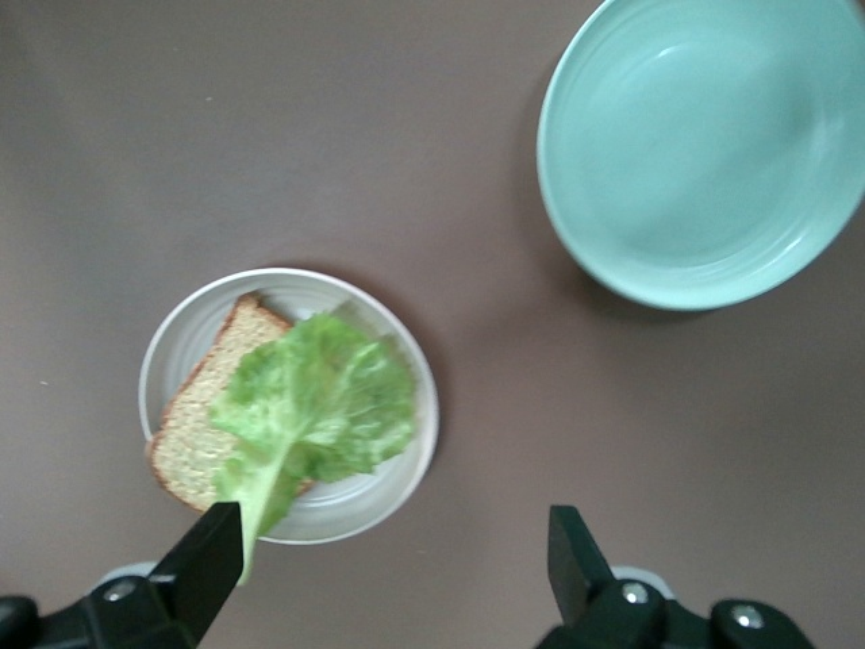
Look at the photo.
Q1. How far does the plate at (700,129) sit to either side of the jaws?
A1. right 17.7 centimetres

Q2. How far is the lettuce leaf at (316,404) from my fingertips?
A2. 17.9 centimetres

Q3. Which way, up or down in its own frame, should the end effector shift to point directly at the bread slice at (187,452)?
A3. down

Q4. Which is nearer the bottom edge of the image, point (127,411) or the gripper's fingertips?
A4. the gripper's fingertips

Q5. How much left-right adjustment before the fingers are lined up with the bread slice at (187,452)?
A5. left 15.1 centimetres

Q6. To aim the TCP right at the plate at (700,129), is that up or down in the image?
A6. up

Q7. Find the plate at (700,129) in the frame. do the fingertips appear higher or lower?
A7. lower

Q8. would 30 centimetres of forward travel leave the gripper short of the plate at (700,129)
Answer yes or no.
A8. no

